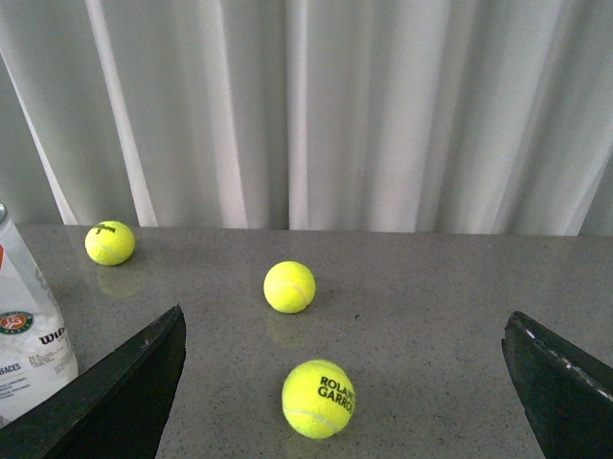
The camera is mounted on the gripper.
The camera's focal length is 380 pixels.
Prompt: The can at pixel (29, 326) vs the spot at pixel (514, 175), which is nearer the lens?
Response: The can at pixel (29, 326).

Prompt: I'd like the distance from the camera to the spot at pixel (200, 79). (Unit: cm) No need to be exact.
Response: 60 cm.

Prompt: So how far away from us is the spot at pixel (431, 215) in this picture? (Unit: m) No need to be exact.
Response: 0.73 m.

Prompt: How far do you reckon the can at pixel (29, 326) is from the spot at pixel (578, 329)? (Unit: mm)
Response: 619 mm.

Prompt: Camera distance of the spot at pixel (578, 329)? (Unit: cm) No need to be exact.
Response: 49 cm.

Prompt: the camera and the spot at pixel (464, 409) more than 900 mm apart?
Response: No.

